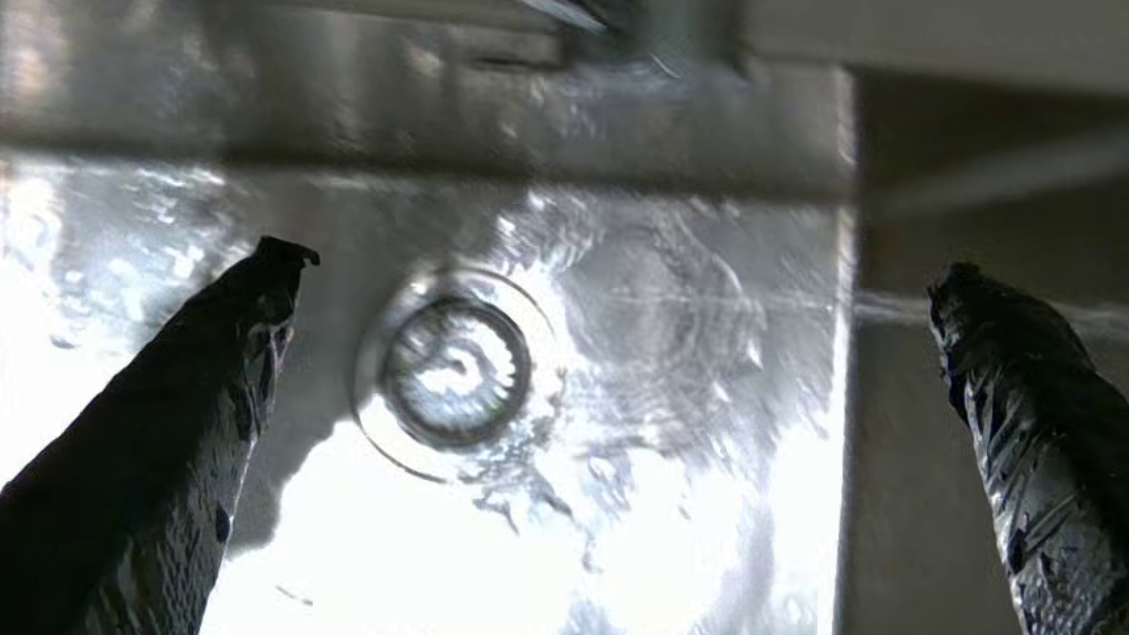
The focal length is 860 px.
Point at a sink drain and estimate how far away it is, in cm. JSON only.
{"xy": [454, 375], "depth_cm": 46.8}
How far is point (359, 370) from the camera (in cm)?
45.8
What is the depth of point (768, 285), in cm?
49.6
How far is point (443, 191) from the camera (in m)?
0.457
